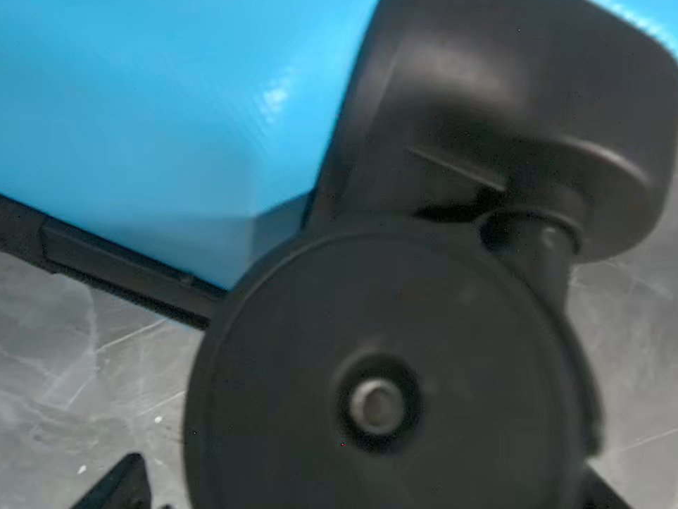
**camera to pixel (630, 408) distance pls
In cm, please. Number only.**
30.3

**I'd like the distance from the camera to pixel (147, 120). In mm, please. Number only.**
92

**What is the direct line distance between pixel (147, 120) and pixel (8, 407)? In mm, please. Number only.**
225

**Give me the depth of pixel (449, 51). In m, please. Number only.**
0.082

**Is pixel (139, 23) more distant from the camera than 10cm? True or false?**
False.

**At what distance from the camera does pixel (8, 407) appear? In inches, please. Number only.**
9.9

